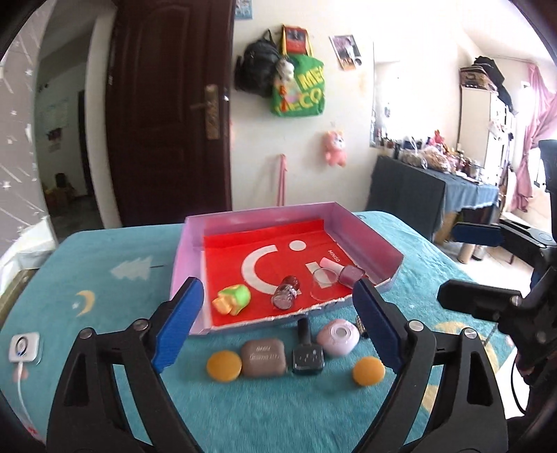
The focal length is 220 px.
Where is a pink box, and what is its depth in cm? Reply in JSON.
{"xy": [369, 240], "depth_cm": 35.4}
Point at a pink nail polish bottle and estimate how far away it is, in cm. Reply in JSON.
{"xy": [350, 274], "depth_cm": 31.2}
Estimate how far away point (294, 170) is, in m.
1.386
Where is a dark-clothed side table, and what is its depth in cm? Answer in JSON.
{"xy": [432, 195], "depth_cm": 100.9}
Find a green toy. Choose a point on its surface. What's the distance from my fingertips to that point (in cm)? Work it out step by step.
Where the fingertips would meet: at (276, 278), depth ≈ 13.1 cm
Green toy: at (233, 300), depth ≈ 24.4 cm
Ahead = object depth − fingertip depth = 24.4 − 13.1 = 11.3 cm
Right of the fingertips ≈ -5.2 cm
Down from the fingertips ≈ 5.9 cm
Distance = √(ahead² + right² + down²) = √(11.3² + (-5.2)² + 5.9²) = 13.8 cm
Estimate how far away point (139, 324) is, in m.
0.065
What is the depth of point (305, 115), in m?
1.145
